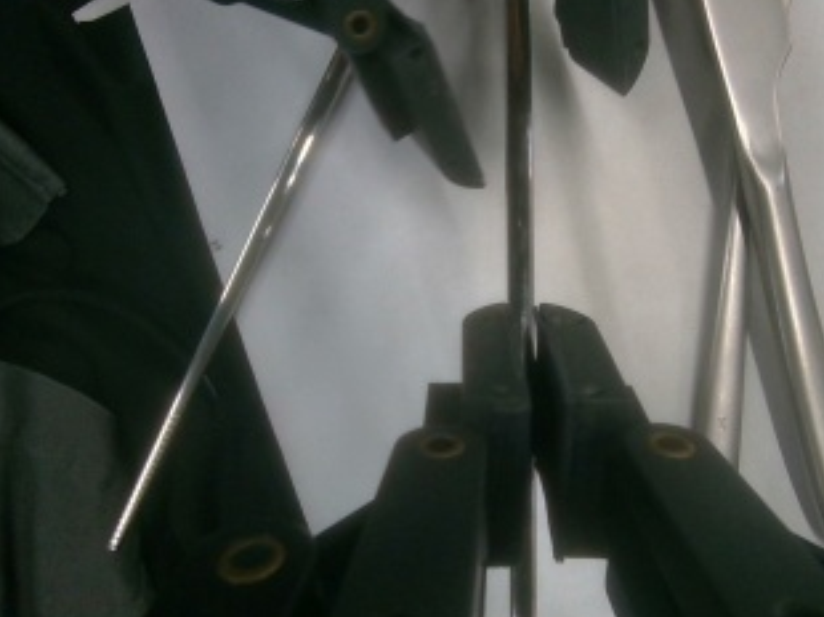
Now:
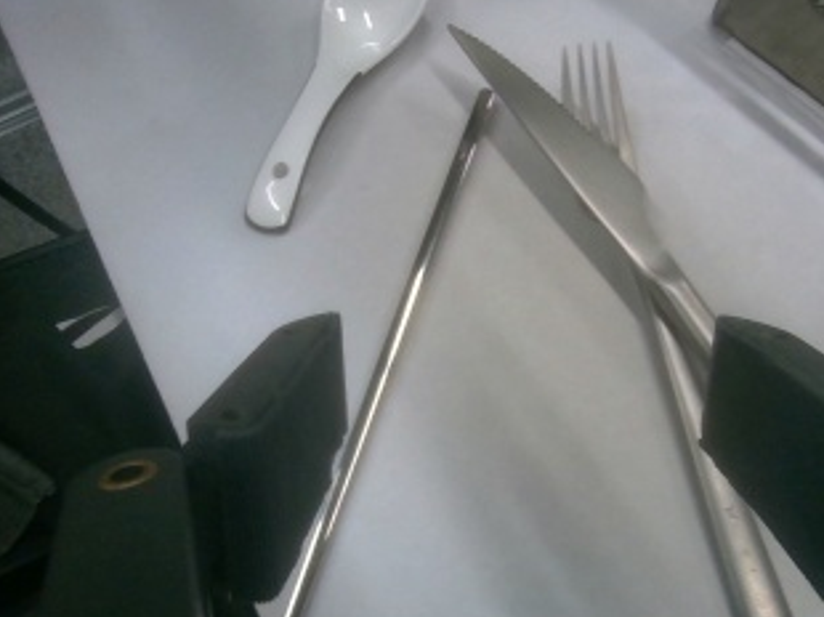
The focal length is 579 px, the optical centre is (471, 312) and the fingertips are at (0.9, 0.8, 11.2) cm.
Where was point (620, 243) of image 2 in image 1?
[732, 111]
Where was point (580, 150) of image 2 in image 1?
out of view
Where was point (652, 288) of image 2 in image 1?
[746, 180]
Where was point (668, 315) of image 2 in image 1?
[750, 216]
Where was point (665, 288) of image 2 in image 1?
[761, 183]
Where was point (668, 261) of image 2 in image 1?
[777, 150]
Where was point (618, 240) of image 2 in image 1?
[731, 106]
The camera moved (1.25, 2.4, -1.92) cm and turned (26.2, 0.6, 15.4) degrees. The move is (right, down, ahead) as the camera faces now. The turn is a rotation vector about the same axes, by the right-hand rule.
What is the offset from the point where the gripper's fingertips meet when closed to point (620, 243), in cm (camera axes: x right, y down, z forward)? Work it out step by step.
Same point in image 1: (732, 111)
Lens distortion: small
Corrected for the turn = (732, 111) rotated by (-26.2, -0.6, -15.4) degrees = (683, 325)
Parallax in y = 325 - 243 = 82 px
Pixels from centre = 325 - 312 = 13 px
Depth = (focal length · move down - pixels from centre · move ahead) / parallax = (579 · 2.4 - 13 · (-1.92)) / 82 = (1389.6 - (-24.96)) / 82 = 1414.56 / 82 = 17.3 cm
Right of the camera = (x - centre x) · depth / focal length = (620 - 471) · 17.3 / 579 = 4.5 cm
Down from the camera = (y - centre y) · depth / focal length = (243 - 312) · 17.3 / 579 = -2.1 cm
Offset = (right, down, depth) - fingertips = (4.5, -2.1, 17.3) - (0.9, 0.8, 11.2) = (3.6, -2.9, 6.1) cm
Between the fingers? no
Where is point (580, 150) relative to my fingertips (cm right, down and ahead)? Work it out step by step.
Same point in image 1: out of view, so can't triangulate
Depth by eye ≈ 19.3 cm
Right of the camera = (x - centre x) · depth / focal length = (580 - 471) · 19.3 / 579 = 3.6 cm
Down from the camera = (y - centre y) · depth / focal length = (150 - 312) · 19.3 / 579 = -5.4 cm
Offset = (right, down, depth) - fingertips = (3.6, -5.4, 19.3) - (0.9, 0.8, 11.2) = (2.7, -6.2, 8.1) cm
Between the fingers? no
